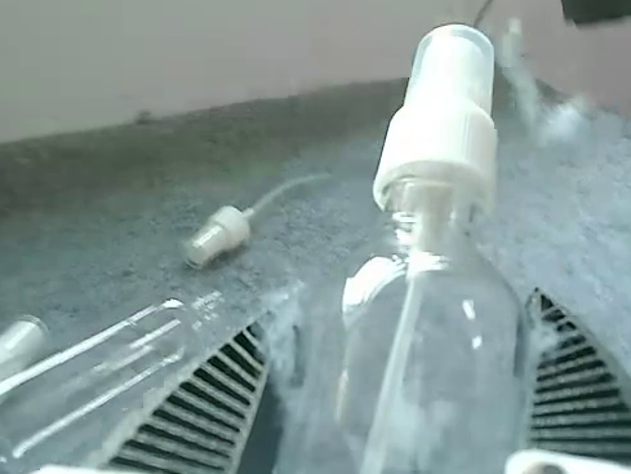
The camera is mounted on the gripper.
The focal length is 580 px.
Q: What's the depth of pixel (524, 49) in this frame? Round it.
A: Depth: 74 cm.
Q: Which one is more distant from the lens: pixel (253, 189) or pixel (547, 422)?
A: It would be pixel (253, 189).
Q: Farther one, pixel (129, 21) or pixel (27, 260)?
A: pixel (129, 21)
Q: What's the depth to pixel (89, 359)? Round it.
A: Roughly 28 cm.
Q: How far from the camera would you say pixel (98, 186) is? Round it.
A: Approximately 40 cm.
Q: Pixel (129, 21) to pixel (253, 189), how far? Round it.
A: approx 16 cm
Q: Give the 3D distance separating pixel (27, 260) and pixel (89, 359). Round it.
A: Looks like 9 cm.
